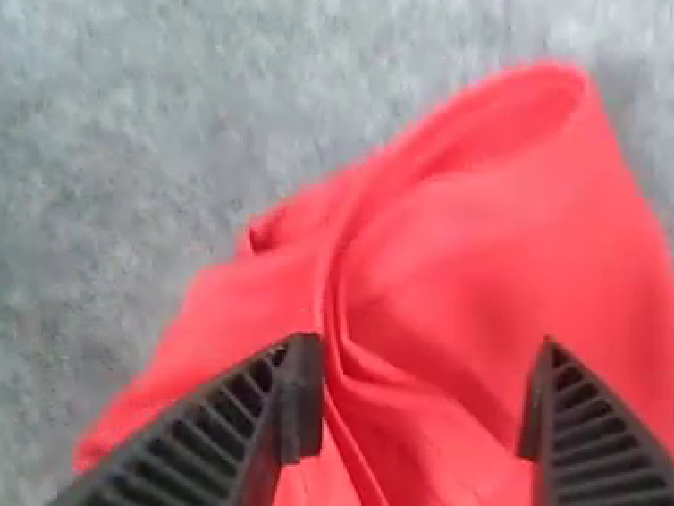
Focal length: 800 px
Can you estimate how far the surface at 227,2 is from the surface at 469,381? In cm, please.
My estimate is 11 centimetres.
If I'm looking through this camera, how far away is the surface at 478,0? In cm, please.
Roughly 19 centimetres.
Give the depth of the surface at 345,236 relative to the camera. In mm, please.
The surface at 345,236 sits about 189 millimetres away.
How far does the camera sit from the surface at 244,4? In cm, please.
It's about 19 centimetres away.
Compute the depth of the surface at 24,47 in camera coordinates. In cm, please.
Somewhere near 19 centimetres.
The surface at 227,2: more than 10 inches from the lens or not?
no
